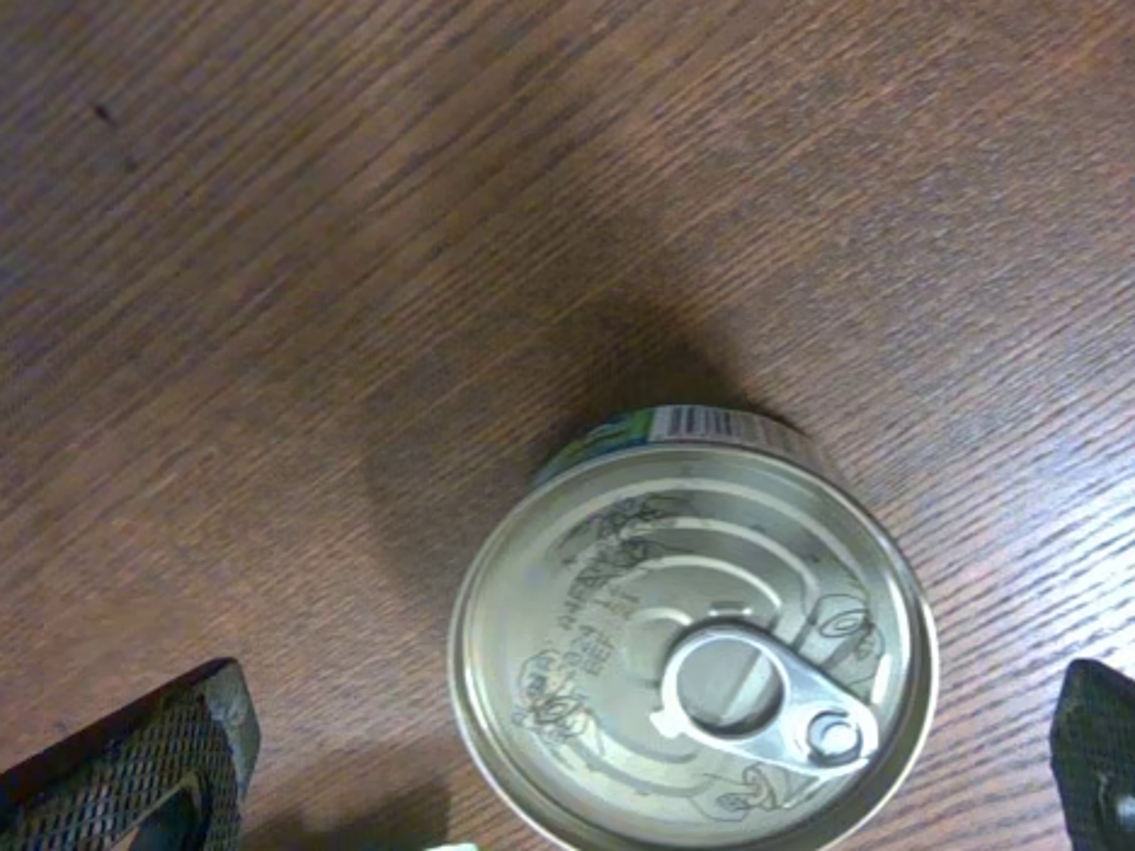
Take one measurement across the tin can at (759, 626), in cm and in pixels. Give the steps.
True span ≈ 7.5 cm
Edge pixels: (452, 626), (932, 626)
Span in pixels = 932 − 452 = 480 px
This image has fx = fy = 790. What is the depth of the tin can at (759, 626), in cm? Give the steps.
Distance = focal length × true span ÷ span in pixels = 790 × 7.5 ÷ 480 = 12.3 cm
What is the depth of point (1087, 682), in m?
0.09
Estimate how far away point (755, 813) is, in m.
0.13
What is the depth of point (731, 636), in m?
0.12
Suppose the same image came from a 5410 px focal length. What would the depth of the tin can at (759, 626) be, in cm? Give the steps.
Distance = focal length × true span ÷ span in pixels = 5410 × 7.5 ÷ 480 = 84.5 cm
